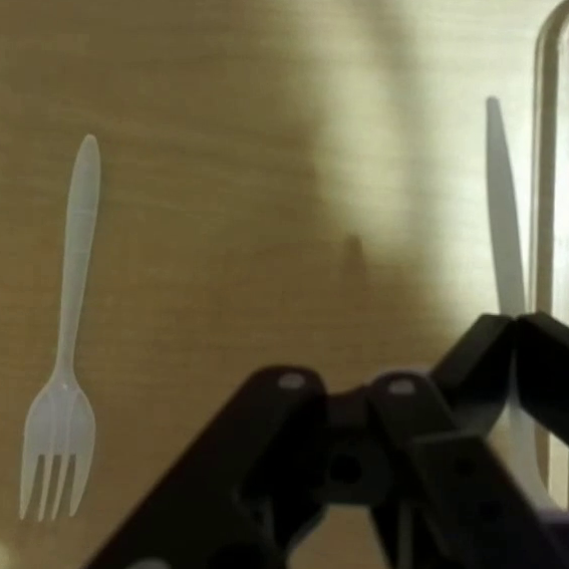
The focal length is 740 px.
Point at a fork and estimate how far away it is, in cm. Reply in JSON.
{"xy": [62, 399], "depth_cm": 28.9}
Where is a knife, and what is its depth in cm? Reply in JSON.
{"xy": [506, 224], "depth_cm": 28.7}
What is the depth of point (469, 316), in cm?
28.6
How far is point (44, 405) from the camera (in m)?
0.29
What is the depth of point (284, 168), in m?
0.29
